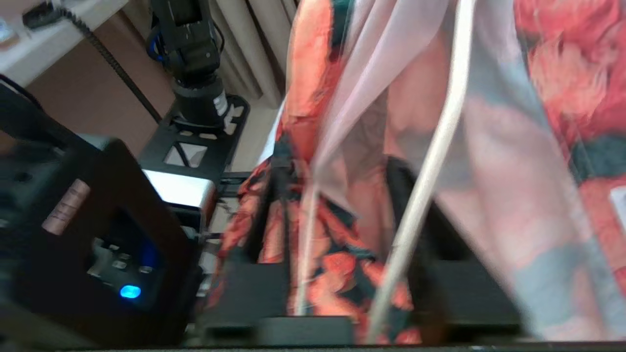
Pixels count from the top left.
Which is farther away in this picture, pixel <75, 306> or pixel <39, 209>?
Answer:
pixel <75, 306>
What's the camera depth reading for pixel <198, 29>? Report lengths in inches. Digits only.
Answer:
18.4
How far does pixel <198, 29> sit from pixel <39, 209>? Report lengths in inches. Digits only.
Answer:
13.7
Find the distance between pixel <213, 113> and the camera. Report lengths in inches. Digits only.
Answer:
22.9
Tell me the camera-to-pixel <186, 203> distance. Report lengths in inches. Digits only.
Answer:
19.4
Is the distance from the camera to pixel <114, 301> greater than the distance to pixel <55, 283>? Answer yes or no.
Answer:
yes
